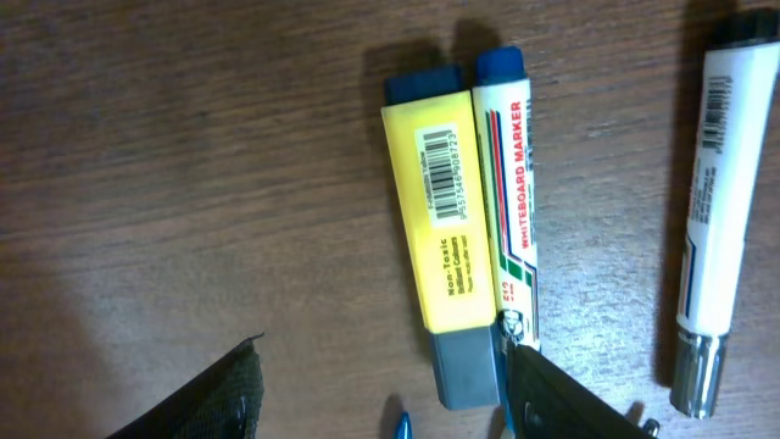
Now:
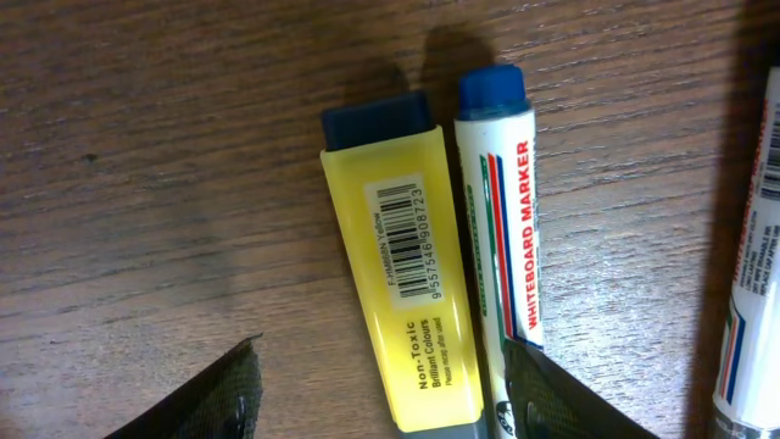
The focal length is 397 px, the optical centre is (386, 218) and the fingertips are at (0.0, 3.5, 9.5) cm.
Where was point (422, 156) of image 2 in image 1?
[456, 110]
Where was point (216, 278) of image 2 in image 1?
[289, 213]
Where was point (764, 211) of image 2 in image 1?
[705, 157]
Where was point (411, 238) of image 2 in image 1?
[446, 171]
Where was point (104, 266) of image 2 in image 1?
[201, 202]
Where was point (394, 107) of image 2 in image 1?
[436, 74]
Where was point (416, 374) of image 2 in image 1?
[446, 283]
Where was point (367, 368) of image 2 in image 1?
[402, 291]
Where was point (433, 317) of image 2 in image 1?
[460, 235]
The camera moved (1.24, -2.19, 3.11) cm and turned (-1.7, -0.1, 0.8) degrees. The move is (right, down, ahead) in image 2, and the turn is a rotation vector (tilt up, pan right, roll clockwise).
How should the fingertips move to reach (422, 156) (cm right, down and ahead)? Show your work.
In image 1: (456, 110)
Lens distortion: small
Corrected for the turn = (456, 110) rotated by (1.7, 0.1, -0.8) degrees = (456, 96)
Shift in y = 96 - 156 = -60 px
Pixels from centre = 96 - 218 = -122 px
Depth = (focal length · move down - pixels from centre · move ahead) / shift = (397 · (-2.19) - (-122) · 3.11) / (-60) = (-869.43 - (-379.42)) / (-60) = -490.01 / (-60) = 8.2 cm
Right of the camera = (x - centre x) · depth / focal length = (422 - 386) · 8.2 / 397 = 0.7 cm
Down from the camera = (y - centre y) · depth / focal length = (156 - 218) · 8.2 / 397 = -1.3 cm
From the fingertips = (right, down, depth) - fingertips = (0.7, -1.3, 8.2) - (0.0, 3.5, 9.5) = (0.7, -4.8, -1.3) cm
Is that point where the fingertips would close? no
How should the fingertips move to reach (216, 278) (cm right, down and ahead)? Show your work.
In image 1: (289, 213)
Lens distortion: small
Corrected for the turn = (289, 213) rotated by (1.7, 0.1, -0.8) degrees = (290, 203)
Shift in y = 203 - 278 = -75 px
Pixels from centre = 203 - 218 = -15 px
Depth = (focal length · move down - pixels from centre · move ahead) / shift = (397 · (-2.19) - (-15) · 3.11) / (-75) = (-869.43 - (-46.65)) / (-75) = -822.78 / (-75) = 11.0 cm
Right of the camera = (x - centre x) · depth / focal length = (216 - 386) · 11.0 / 397 = -4.7 cm
Down from the camera = (y - centre y) · depth / focal length = (278 - 218) · 11.0 / 397 = 1.7 cm
From the fingertips = (right, down, depth) - fingertips = (-4.7, 1.7, 11.0) - (0.0, 3.5, 9.5) = (-4.7, -1.8, 1.5) cm
Is that point where the fingertips would close? no
